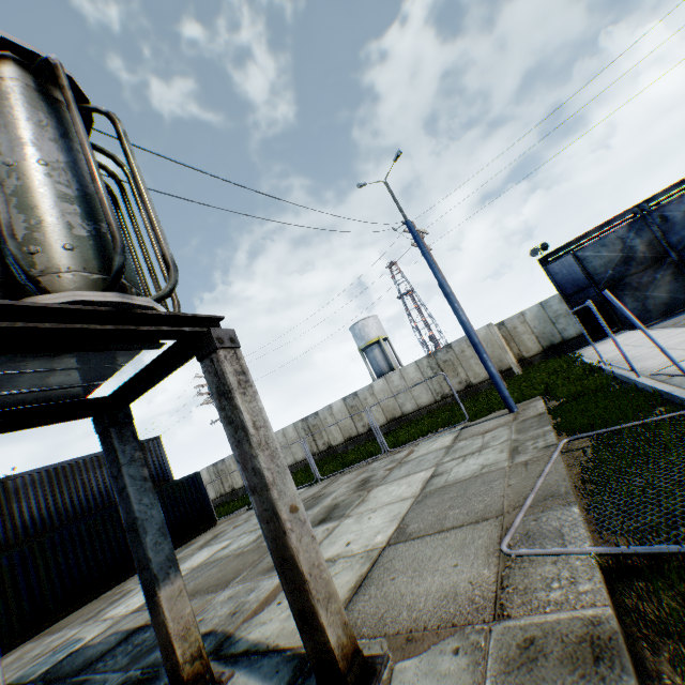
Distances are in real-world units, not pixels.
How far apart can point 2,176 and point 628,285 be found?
2589 cm

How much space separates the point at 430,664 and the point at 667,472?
3434mm

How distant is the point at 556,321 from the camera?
21.5 meters

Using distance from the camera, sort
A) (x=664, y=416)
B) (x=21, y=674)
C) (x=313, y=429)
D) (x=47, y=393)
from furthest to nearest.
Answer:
(x=313, y=429)
(x=21, y=674)
(x=664, y=416)
(x=47, y=393)

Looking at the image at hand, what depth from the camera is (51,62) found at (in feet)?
10.2

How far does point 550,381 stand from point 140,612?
14252mm

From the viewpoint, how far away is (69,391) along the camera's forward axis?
388 cm

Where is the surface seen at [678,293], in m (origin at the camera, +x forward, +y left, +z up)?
(18.88, -18.49, 2.68)

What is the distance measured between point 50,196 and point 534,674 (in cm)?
514

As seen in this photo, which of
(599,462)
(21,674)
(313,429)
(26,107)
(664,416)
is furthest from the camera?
(313,429)

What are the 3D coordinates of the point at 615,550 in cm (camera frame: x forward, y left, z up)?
(308, -246, -187)

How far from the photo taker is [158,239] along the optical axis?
344 cm

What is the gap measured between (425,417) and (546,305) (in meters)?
11.1

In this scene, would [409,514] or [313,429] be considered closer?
[409,514]

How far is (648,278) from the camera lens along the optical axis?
63.8 feet

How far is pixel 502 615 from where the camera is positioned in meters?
2.97

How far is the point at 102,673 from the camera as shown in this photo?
18.9 feet

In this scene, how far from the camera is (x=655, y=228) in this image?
19.3 m

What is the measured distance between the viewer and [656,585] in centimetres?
272

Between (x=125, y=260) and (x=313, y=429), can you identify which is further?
(x=313, y=429)

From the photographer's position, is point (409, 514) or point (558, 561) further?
point (409, 514)

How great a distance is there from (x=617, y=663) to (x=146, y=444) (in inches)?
887

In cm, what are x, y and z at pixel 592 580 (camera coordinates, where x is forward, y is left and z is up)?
(289, -211, -201)
